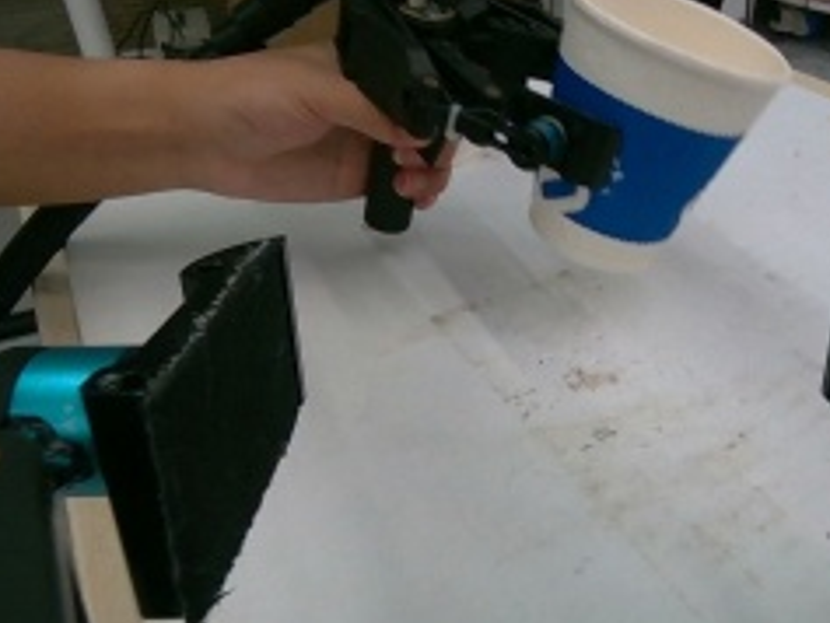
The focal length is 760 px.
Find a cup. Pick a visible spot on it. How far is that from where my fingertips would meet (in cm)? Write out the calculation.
Where the fingertips would meet: at (564, 368), depth ≈ 11.2 cm
Cup: at (667, 71), depth ≈ 24.7 cm
Ahead = object depth - fingertip depth = 24.7 - 11.2 = 13.5 cm
Right of the fingertips ≈ 4.4 cm
Down from the fingertips ≈ -8.8 cm
Straight-line distance = sqrt(ahead^2 + right^2 + down^2) = sqrt(13.5^2 + 4.4^2 + (-8.8)^2) = 16.7 cm
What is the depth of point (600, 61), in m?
0.255
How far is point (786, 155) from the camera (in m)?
0.477
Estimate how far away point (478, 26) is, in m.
0.313
